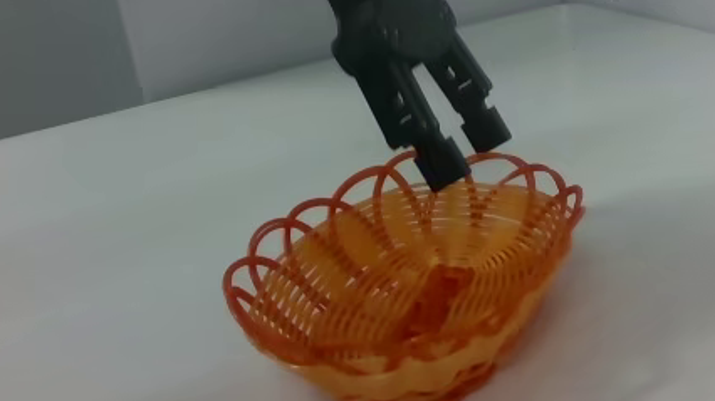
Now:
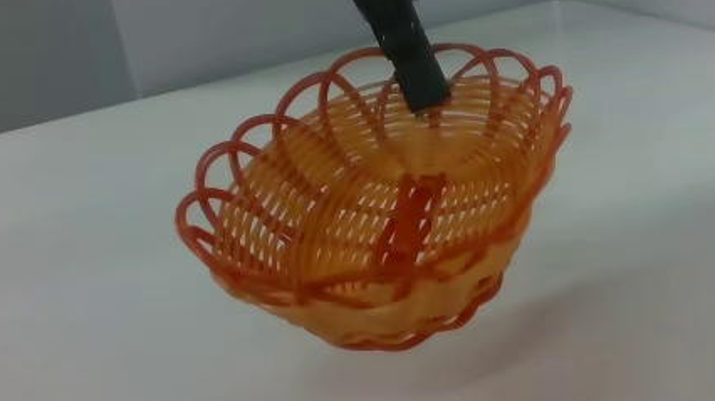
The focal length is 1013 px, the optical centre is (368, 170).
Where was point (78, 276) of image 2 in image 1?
[87, 280]
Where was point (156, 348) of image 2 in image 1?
[166, 352]
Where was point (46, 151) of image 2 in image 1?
[54, 155]
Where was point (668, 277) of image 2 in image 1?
[677, 283]
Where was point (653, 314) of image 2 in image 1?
[662, 320]
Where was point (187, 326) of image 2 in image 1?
[196, 330]
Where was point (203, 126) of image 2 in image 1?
[211, 130]
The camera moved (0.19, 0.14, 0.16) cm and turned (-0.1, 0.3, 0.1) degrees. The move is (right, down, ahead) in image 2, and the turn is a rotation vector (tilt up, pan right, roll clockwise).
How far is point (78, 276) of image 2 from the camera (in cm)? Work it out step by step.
Match in image 1: (87, 280)
Lens distortion: small
Without the rotation = (87, 280) rotated by (0.1, -0.3, -0.1) degrees = (82, 279)
Disparity in x = 82 - 78 = 4 px, too small to triangulate
Depth by eye: about 52.5 cm
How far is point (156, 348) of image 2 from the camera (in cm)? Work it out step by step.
Match in image 1: (166, 352)
Lens distortion: small
Without the rotation = (166, 352) rotated by (0.1, -0.3, -0.1) degrees = (161, 351)
Disparity in x = 161 - 156 = 5 px, too small to triangulate
Depth by eye: about 44.0 cm
